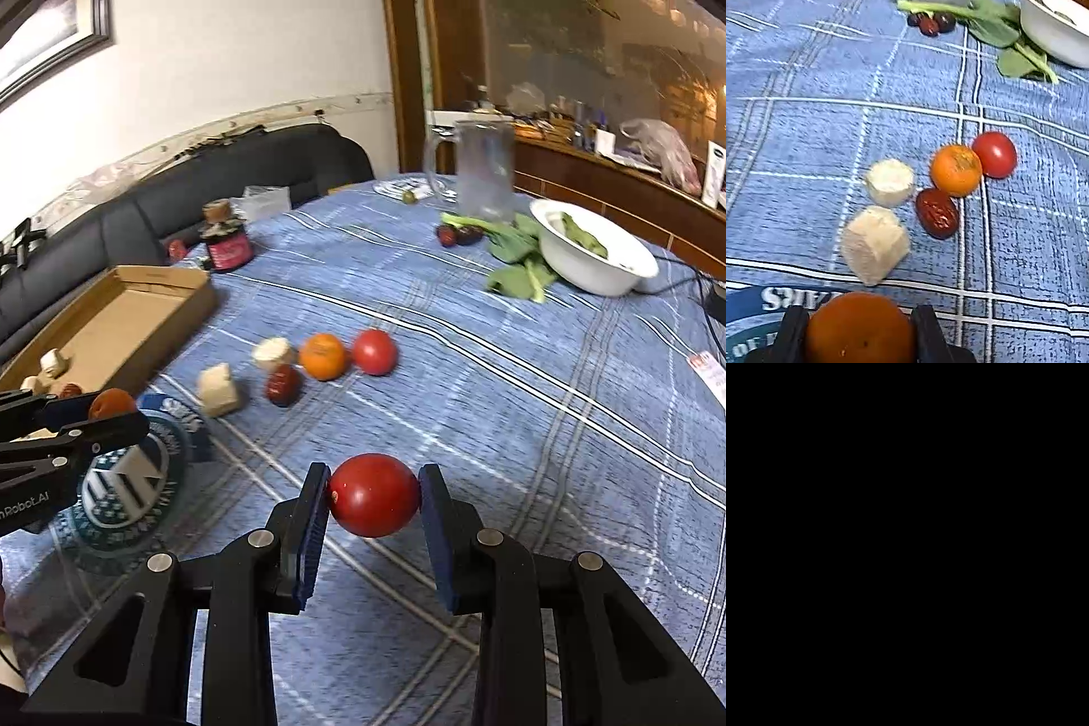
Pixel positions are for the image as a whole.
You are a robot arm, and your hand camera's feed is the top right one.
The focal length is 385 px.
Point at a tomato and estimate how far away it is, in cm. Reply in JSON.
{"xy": [995, 155], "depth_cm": 23.5}
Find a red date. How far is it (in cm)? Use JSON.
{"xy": [937, 212], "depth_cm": 20.7}
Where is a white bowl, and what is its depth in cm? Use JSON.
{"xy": [1071, 27], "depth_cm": 31.2}
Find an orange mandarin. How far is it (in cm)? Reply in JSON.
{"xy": [859, 346], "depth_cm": 10.0}
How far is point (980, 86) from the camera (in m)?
0.305
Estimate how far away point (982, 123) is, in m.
0.272
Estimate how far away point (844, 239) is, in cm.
18.8
